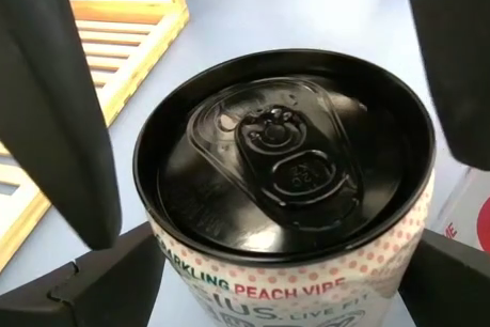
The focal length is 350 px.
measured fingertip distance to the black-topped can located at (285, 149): 4.0 cm
